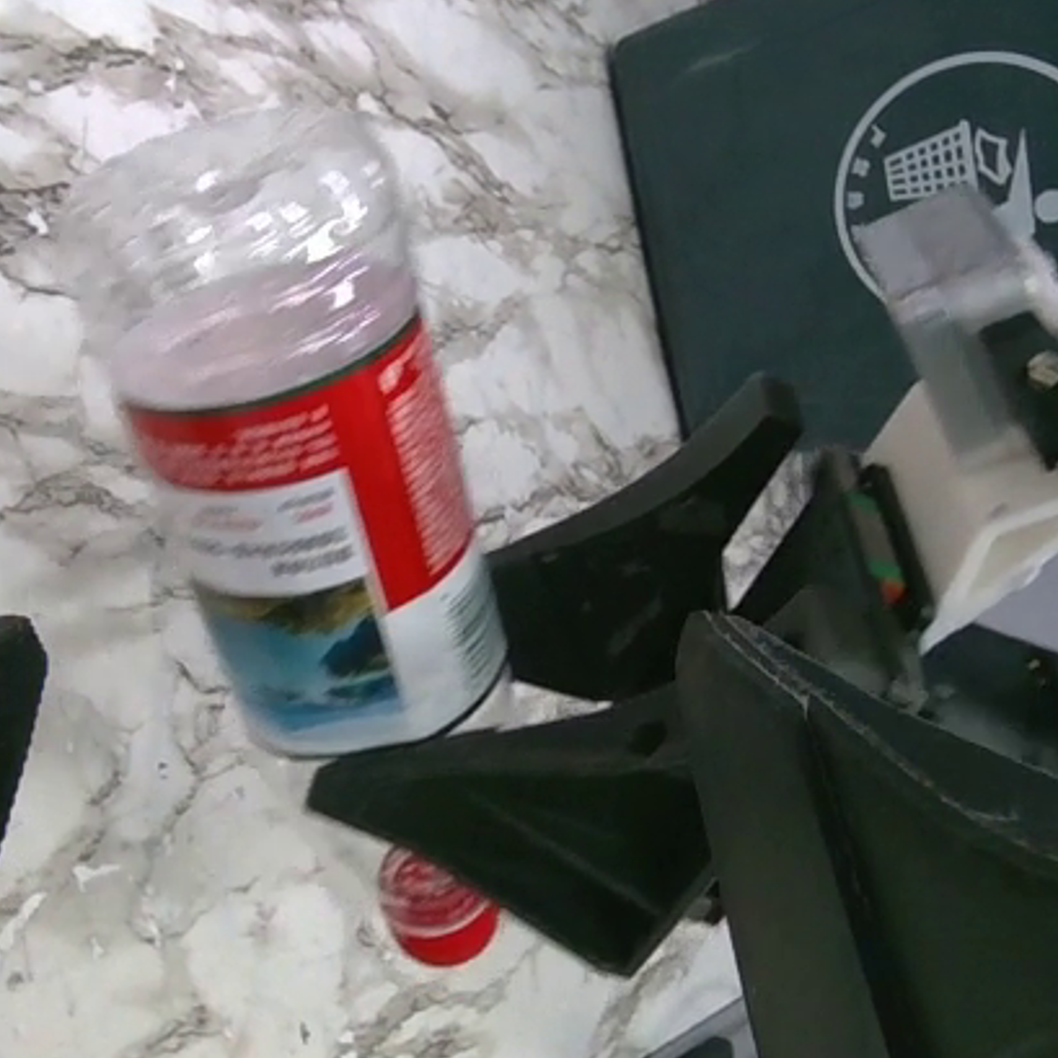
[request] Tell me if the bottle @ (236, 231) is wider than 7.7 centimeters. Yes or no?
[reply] no
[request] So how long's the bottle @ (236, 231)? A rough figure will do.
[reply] 13 centimeters
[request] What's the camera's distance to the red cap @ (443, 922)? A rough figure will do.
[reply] 30 centimeters
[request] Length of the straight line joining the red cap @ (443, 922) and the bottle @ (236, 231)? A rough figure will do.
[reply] 19 centimeters
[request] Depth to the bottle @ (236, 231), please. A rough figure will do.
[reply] 19 centimeters
